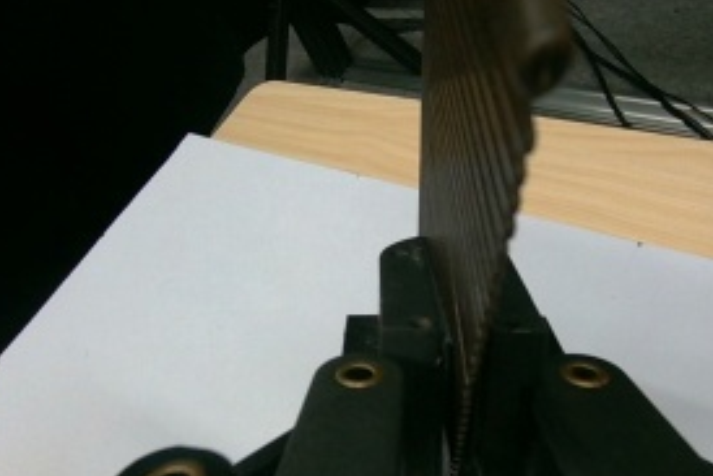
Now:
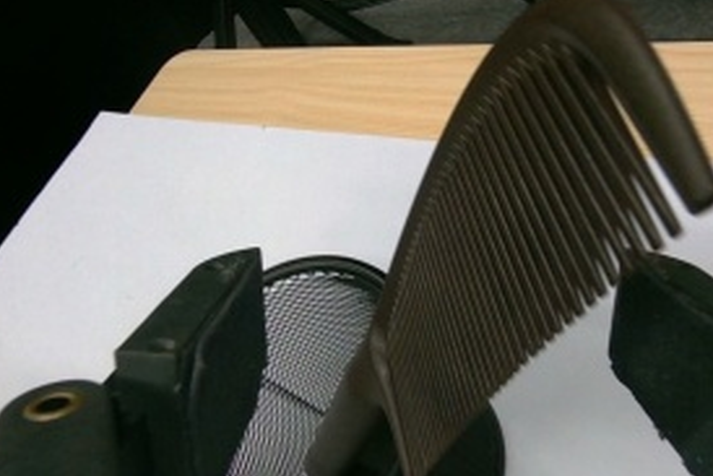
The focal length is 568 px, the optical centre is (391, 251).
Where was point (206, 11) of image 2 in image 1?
[262, 20]
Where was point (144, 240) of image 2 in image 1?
[234, 272]
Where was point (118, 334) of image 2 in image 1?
[209, 360]
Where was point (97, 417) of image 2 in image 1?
on the gripper
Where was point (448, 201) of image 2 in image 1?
moved
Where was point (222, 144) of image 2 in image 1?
[315, 186]
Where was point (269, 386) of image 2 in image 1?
hidden
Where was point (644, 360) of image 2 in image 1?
on the gripper
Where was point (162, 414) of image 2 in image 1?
on the gripper
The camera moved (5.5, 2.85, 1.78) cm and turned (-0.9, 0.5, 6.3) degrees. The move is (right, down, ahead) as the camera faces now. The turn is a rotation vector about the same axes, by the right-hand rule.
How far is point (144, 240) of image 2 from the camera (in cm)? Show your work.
In image 1: (234, 272)
Lens distortion: small
Without the rotation = (234, 272) rotated by (0.9, -0.5, -6.3) degrees = (232, 281)
Disparity in x = 232 − 144 = 88 px
Pixels from centre = 232 − 391 = -159 px
Depth = (focal length × move right − pixels from centre × move ahead) / disparity = (568 × 5.5 − (-159) × 1.78) / 88 = (3124 − (-283.02)) / 88 = 3407.02 / 88 = 38.7 cm
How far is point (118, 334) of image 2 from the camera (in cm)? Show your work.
In image 1: (209, 360)
Lens distortion: small
Without the rotation = (209, 360) rotated by (0.9, -0.5, -6.3) degrees = (217, 371)
Disparity in x = 217 − 118 = 99 px
Pixels from centre = 217 − 391 = -174 px
Depth = (focal length × move right − pixels from centre × move ahead) / disparity = (568 × 5.5 − (-174) × 1.78) / 99 = (3124 − (-309.72)) / 99 = 3433.72 / 99 = 34.7 cm
